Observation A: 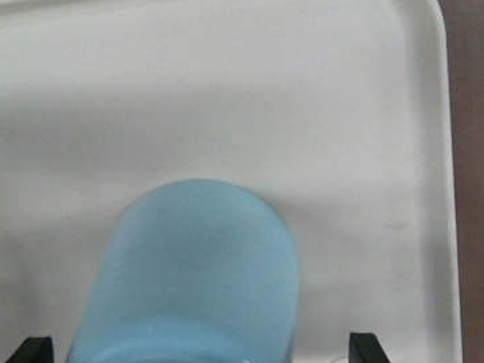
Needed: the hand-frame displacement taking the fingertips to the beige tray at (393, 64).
Right 6.5cm, then up 9.0cm, then forward 2.3cm
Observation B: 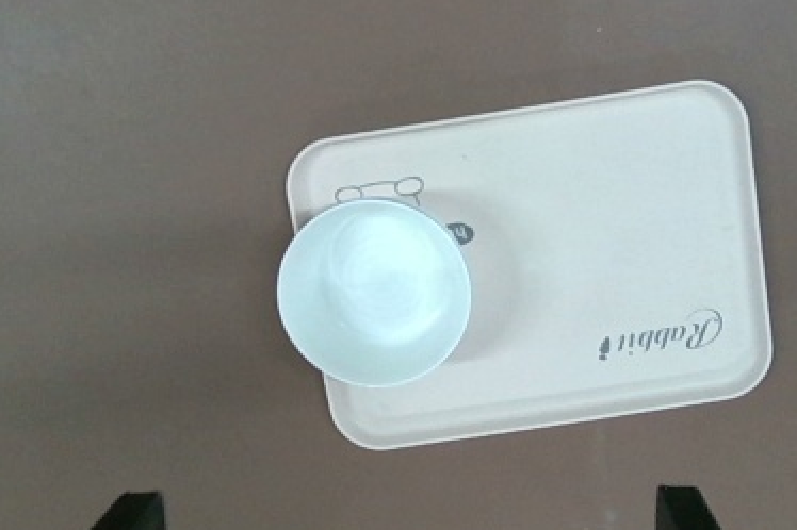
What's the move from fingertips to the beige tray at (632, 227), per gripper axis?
Right 12.0cm, then up 0.5cm, then forward 39.0cm
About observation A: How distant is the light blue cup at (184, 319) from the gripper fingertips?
5.4cm
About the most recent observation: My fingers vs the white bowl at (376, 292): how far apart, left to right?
Left 5.0cm
